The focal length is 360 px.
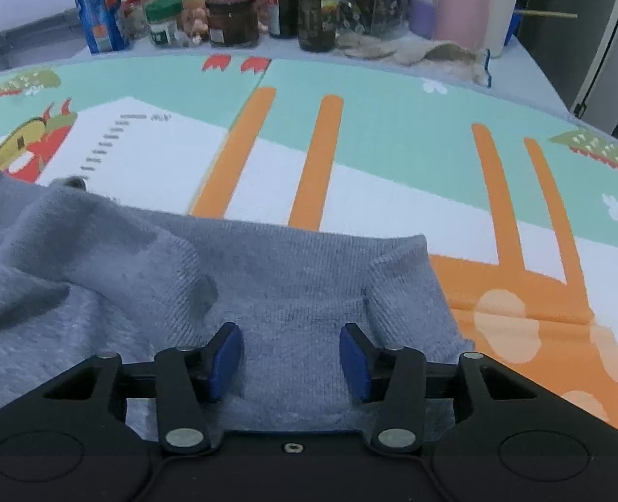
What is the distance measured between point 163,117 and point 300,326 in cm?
26.8

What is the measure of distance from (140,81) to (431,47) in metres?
0.363

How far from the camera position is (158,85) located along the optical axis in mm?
355

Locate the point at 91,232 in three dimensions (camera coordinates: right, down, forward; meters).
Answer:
(-0.106, -0.009, 0.155)

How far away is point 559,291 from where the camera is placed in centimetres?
22.0

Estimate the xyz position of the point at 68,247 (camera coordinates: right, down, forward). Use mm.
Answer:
(-118, -1, 150)

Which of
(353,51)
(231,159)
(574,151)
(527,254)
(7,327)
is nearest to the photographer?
(7,327)

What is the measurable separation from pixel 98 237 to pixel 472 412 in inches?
6.63

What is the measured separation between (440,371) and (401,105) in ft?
1.014

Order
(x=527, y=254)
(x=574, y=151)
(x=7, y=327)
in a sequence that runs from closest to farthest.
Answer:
(x=7, y=327) < (x=527, y=254) < (x=574, y=151)

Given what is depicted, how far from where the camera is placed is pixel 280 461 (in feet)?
0.165

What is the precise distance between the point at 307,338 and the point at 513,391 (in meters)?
0.096

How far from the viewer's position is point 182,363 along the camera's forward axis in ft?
0.272

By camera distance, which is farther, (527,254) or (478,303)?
(527,254)

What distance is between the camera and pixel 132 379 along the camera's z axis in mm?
80

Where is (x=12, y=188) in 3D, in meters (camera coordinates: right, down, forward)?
(-0.228, -0.048, 0.208)

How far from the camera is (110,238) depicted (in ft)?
0.510

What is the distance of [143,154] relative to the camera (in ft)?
0.941

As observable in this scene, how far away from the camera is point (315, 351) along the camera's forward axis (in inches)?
5.87

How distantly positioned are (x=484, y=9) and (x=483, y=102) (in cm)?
15.4

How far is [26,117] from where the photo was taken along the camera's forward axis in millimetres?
338

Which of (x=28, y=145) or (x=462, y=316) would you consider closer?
(x=462, y=316)

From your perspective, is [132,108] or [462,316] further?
[132,108]
